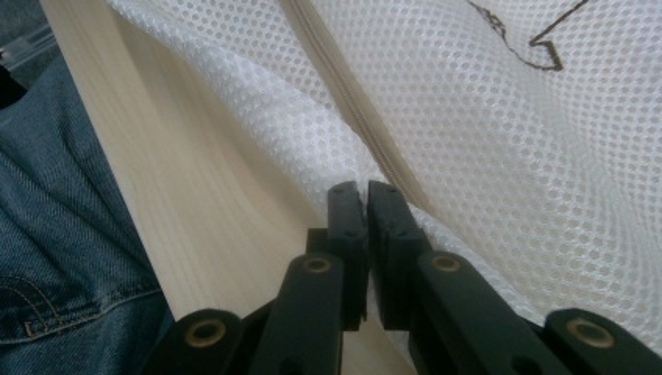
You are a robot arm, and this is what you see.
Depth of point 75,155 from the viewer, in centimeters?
About 21 cm from the camera.

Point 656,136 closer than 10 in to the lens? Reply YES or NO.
YES

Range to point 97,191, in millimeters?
Looks like 211 mm.

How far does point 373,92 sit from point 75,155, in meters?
Just about 0.19 m.

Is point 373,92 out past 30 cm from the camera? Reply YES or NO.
NO

